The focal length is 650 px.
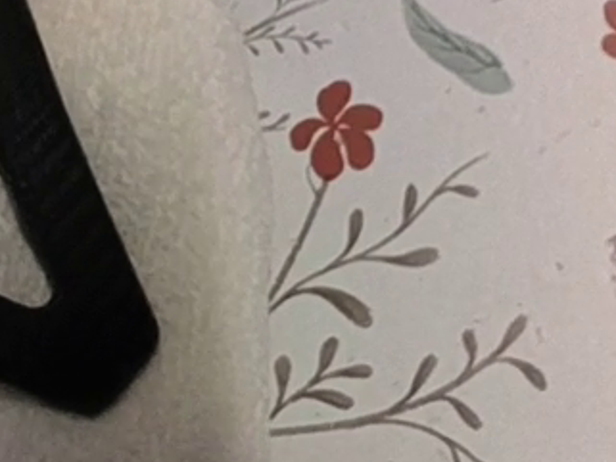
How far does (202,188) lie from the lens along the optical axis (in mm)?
119

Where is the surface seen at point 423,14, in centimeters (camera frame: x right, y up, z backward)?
(2.3, 4.2, -12.4)

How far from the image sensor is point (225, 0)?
13.5 centimetres

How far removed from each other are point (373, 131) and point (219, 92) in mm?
30

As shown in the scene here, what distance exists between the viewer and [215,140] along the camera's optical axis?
0.121 meters

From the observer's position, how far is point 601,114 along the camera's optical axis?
11.1 centimetres

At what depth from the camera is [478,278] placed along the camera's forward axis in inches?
4.34

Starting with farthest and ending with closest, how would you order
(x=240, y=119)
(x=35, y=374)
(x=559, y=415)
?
(x=240, y=119) → (x=559, y=415) → (x=35, y=374)

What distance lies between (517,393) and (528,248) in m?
0.025

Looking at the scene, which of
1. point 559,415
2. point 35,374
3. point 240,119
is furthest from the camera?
point 240,119

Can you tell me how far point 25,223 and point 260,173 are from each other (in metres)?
0.053

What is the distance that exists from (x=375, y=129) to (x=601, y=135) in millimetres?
42

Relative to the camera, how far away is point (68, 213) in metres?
0.079

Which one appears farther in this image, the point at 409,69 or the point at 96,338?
the point at 409,69

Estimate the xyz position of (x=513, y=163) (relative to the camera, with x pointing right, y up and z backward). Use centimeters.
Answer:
(3.7, 1.2, -11.3)

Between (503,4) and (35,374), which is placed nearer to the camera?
(35,374)

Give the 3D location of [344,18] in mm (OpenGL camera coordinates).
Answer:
(8, 43, -128)

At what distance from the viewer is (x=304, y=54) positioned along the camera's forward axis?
128 millimetres

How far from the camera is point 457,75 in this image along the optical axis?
4.69 inches

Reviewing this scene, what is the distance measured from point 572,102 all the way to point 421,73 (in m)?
0.029

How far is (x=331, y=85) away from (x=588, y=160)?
0.050 m

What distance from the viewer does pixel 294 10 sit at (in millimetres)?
131
